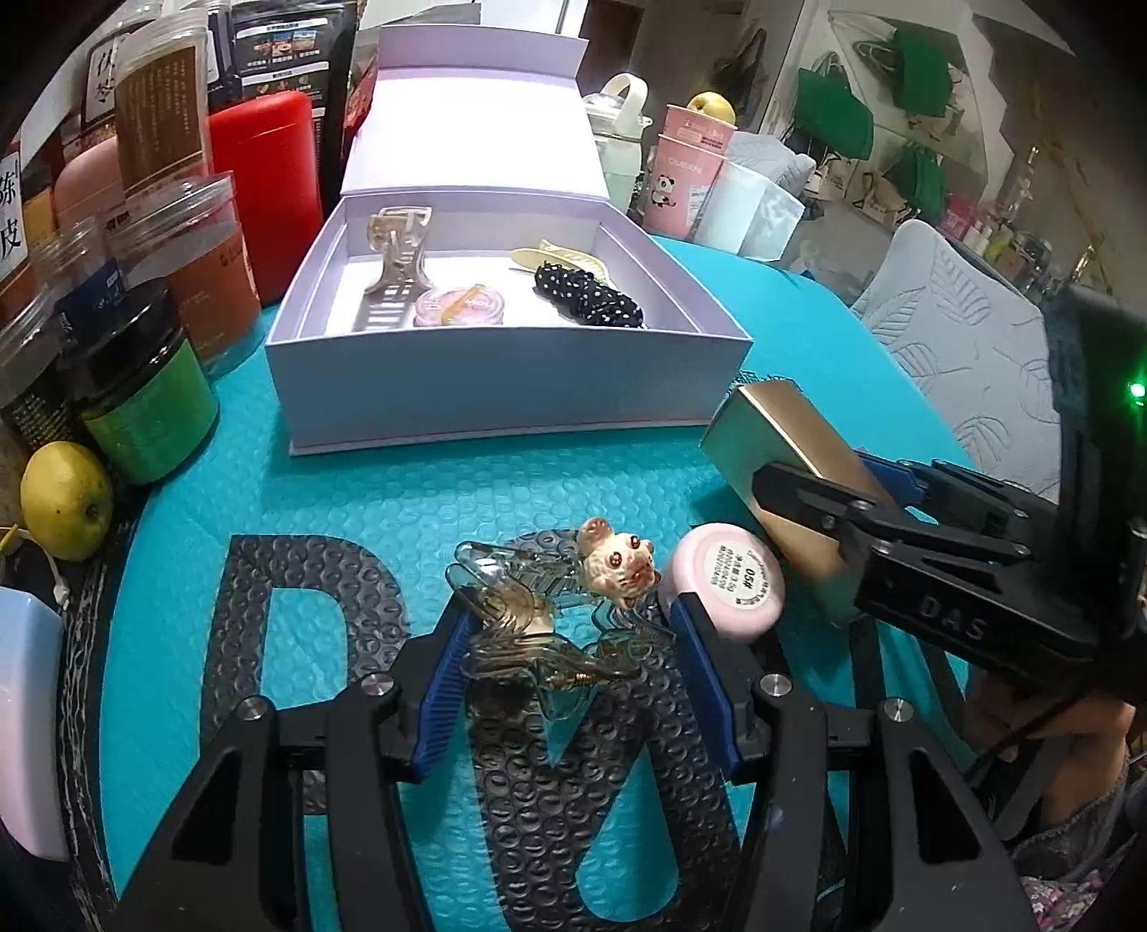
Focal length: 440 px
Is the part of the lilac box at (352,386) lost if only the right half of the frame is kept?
yes
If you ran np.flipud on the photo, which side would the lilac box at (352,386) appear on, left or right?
left
